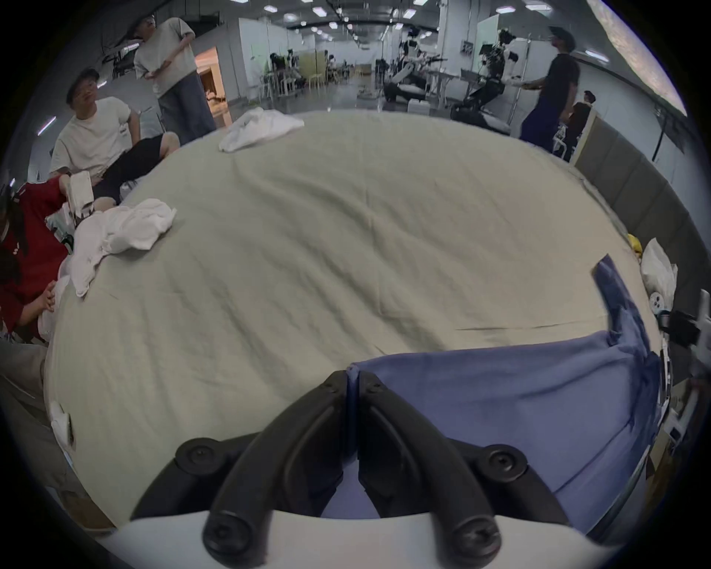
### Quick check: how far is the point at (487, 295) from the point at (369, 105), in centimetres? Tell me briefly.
Estimated: 362.8 centimetres.

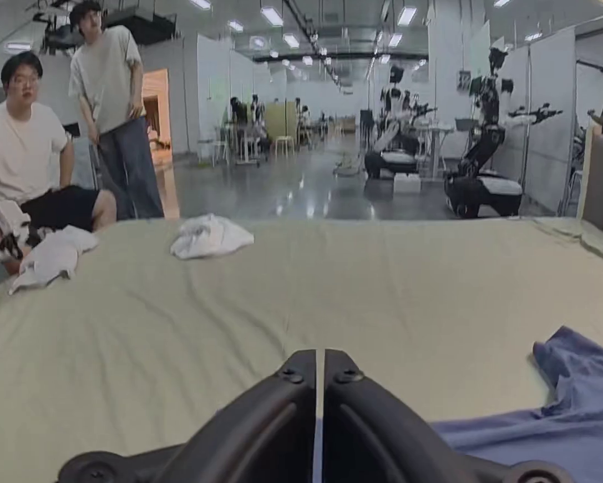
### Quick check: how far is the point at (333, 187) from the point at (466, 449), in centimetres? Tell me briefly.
Estimated: 358.7 centimetres.

